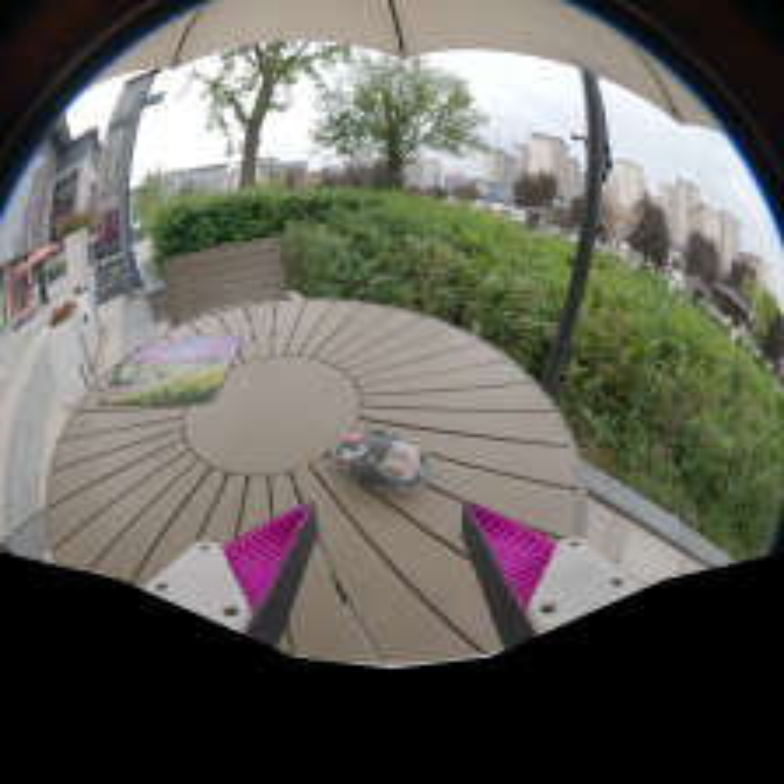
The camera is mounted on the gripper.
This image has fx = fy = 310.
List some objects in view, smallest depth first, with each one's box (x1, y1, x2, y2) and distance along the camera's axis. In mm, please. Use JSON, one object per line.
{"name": "colorful floral placemat", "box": [98, 336, 242, 406], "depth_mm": 440}
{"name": "brown wooden chair", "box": [164, 238, 287, 326], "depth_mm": 1031}

